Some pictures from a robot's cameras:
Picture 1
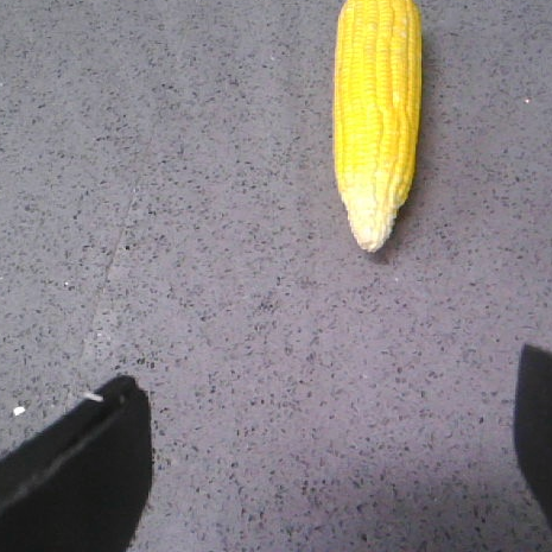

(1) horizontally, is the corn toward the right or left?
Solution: Right
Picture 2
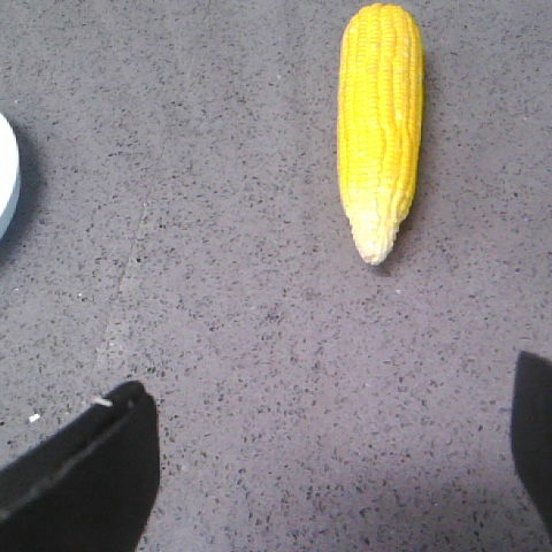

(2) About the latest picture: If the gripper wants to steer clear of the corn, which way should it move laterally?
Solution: Left
